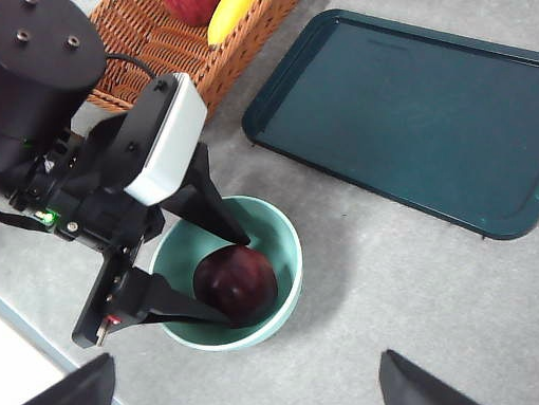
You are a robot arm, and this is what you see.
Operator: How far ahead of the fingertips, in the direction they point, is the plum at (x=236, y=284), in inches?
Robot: Around 7.8 inches forward.
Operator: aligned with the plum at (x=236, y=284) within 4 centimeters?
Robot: No.
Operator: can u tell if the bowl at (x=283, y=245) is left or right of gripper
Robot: Going by the photo, right.
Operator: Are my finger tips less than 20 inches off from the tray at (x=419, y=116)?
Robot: Yes.
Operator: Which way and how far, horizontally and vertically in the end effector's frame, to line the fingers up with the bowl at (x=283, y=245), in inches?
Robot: Move the gripper 1.1 inches right and 2.3 inches down.
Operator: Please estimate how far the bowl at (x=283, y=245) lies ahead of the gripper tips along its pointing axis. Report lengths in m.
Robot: 0.243 meters ahead.
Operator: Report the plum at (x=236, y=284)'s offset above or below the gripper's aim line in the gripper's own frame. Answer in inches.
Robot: The TCP, moving up or down in the gripper's own frame to center on the plum at (x=236, y=284), needs to go 2.7 inches down.
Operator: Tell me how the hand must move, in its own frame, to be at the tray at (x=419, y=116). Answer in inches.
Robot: In the gripper frame, the offset from the fingertips to the tray at (x=419, y=116) is 5.6 inches right, 1.3 inches up and 12.2 inches forward.
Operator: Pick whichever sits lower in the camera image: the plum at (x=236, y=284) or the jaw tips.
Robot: In the camera image, the jaw tips appear lower than the plum at (x=236, y=284).
